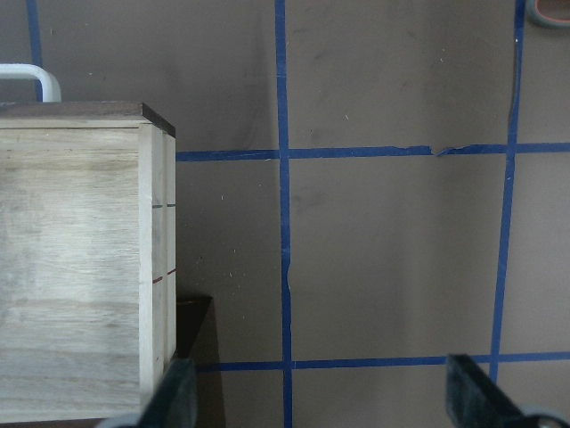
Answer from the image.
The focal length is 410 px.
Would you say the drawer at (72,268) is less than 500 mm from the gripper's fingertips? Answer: yes
